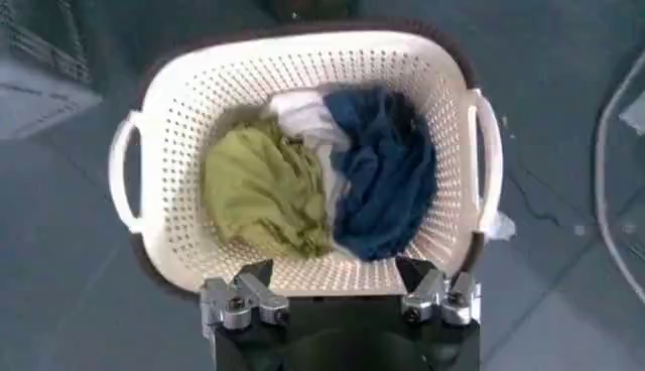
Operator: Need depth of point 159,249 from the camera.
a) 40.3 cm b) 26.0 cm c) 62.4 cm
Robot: a
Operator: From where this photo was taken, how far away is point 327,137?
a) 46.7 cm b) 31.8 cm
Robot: a
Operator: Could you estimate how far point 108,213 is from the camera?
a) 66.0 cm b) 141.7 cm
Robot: a
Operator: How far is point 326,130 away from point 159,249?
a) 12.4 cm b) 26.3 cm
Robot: b
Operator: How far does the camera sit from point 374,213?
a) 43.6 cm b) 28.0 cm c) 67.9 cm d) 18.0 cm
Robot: a
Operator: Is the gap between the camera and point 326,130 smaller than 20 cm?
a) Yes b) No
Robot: b
